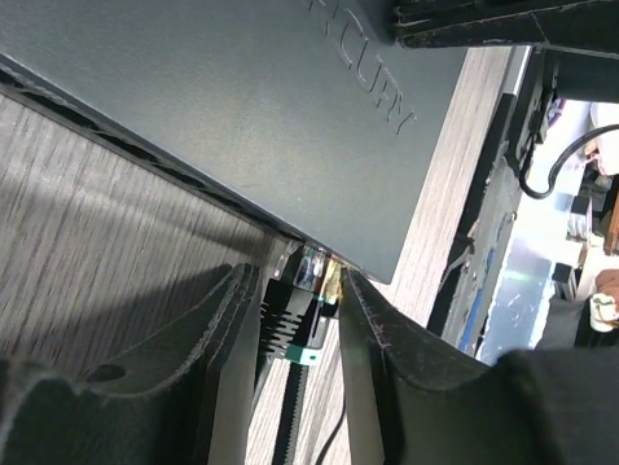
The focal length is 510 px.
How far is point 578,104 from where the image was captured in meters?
0.589

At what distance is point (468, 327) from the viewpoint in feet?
1.340

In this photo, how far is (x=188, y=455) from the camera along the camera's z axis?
64 millimetres

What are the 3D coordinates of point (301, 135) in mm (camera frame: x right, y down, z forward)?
(-2, -23, 120)

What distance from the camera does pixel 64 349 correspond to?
4.27 inches

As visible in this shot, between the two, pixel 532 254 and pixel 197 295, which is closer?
pixel 197 295

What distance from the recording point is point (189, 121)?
0.295ft

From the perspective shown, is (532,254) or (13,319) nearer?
(13,319)

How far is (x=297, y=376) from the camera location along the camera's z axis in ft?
0.537

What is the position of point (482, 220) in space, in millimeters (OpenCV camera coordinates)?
(126, -9, 370)

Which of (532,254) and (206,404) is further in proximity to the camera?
(532,254)

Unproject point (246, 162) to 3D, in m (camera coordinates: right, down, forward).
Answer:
(-0.013, -0.015, 0.105)

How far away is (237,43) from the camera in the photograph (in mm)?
95

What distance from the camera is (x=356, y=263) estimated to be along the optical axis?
16.1 centimetres

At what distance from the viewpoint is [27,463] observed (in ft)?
0.108

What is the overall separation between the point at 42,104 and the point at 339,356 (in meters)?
0.169

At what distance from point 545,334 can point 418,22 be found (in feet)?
2.908

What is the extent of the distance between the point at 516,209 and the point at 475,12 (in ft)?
1.172

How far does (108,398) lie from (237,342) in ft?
0.203

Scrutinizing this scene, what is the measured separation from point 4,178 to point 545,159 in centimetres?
50.9

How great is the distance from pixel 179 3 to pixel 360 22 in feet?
0.202

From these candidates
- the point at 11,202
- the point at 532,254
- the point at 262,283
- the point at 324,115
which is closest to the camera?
the point at 11,202

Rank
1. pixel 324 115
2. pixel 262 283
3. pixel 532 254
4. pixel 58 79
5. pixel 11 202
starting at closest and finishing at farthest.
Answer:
pixel 58 79
pixel 11 202
pixel 324 115
pixel 262 283
pixel 532 254
